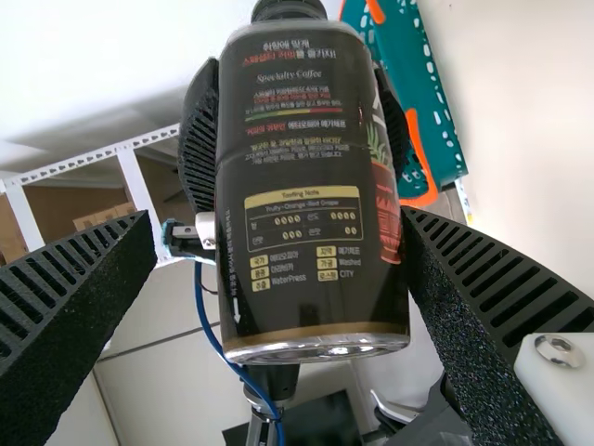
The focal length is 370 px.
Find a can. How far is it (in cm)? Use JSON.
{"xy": [312, 281], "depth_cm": 8.2}
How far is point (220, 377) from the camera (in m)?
2.516
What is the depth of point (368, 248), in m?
0.088
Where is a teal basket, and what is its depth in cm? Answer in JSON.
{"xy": [394, 37], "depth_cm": 49.4}
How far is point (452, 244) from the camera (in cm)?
9.2
